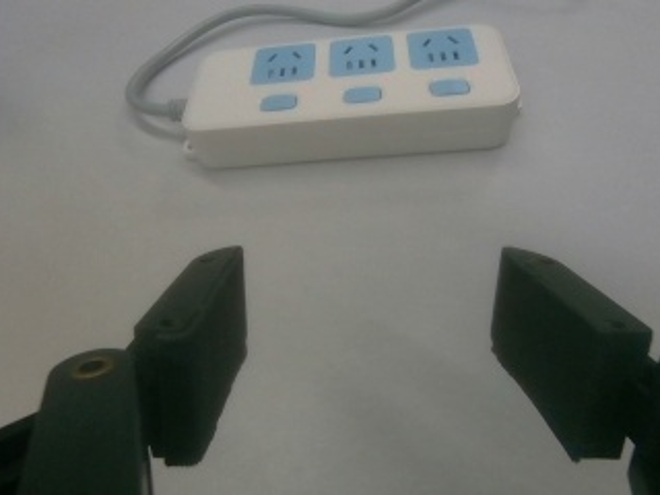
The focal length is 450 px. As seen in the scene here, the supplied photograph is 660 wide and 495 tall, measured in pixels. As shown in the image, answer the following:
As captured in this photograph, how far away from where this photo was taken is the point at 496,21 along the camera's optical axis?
29.5cm

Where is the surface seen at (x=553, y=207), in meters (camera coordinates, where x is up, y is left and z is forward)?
(0.018, -0.102, 0.204)

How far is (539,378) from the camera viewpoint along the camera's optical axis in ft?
0.271

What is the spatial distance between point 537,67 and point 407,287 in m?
0.170

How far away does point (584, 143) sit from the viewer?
22.4 centimetres

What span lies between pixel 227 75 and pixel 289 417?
18.0cm

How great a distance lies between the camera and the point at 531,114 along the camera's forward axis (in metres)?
0.241

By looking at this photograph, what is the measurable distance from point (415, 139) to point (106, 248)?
0.163m

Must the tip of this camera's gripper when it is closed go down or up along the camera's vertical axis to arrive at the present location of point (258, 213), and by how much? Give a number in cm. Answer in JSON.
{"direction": "up", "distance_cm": 2.3}

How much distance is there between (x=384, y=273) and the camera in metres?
0.195

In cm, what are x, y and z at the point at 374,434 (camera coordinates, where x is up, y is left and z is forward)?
(-6.6, -1.6, 15.7)

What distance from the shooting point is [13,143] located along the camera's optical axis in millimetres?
282

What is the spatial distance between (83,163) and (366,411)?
21.6cm

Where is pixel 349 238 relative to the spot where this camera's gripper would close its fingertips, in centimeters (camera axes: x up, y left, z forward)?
(1.1, 0.0, 9.5)

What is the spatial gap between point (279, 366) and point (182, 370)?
4.41 inches

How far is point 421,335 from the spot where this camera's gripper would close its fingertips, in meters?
0.075

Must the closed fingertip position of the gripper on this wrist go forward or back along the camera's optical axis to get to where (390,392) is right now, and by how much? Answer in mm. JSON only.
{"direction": "forward", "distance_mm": 53}

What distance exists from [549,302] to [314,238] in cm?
13.9

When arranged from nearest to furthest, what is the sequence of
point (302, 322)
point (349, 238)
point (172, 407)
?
point (172, 407)
point (302, 322)
point (349, 238)

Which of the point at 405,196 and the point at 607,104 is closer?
the point at 405,196

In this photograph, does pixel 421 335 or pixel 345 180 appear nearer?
pixel 421 335

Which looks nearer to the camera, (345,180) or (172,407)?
(172,407)

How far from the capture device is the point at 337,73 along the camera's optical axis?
233 millimetres

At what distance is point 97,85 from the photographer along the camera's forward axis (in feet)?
1.010

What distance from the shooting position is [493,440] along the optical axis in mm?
152

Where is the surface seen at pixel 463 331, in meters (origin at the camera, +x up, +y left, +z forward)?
(-0.033, -0.052, 0.175)

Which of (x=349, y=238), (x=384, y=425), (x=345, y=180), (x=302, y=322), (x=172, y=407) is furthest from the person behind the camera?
(x=345, y=180)
